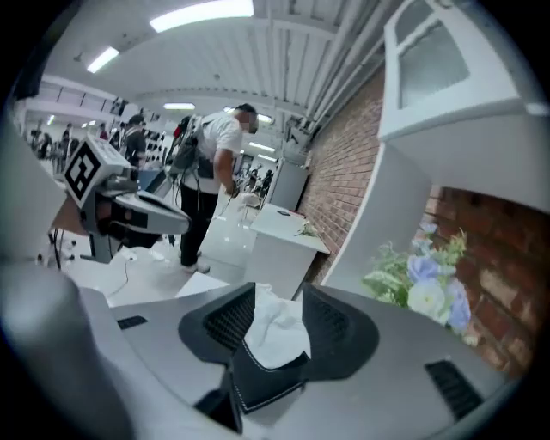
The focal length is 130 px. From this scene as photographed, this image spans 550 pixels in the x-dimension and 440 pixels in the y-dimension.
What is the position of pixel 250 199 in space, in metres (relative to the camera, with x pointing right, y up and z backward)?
(-0.562, 0.426, -2.639)

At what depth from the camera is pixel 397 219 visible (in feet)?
0.900

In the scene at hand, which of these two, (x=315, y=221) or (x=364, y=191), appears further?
(x=315, y=221)

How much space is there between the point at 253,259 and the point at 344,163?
3.711ft

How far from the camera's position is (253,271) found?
0.948 m

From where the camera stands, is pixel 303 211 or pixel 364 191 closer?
pixel 364 191

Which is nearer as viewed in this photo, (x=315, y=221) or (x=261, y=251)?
(x=261, y=251)

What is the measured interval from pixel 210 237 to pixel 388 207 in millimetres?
2040

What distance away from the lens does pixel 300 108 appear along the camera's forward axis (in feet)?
7.147

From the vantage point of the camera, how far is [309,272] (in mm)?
1080

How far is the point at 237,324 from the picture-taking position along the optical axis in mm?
79

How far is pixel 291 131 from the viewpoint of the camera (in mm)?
2911

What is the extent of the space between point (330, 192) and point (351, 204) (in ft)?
1.399

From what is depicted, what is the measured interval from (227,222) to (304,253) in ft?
6.576

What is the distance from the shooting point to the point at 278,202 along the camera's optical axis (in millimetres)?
2294

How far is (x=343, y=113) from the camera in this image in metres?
1.309

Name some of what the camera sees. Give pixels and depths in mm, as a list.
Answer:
- tissue [278, 339]: 153 mm

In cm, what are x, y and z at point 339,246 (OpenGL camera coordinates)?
(40.8, -17.0, -79.5)
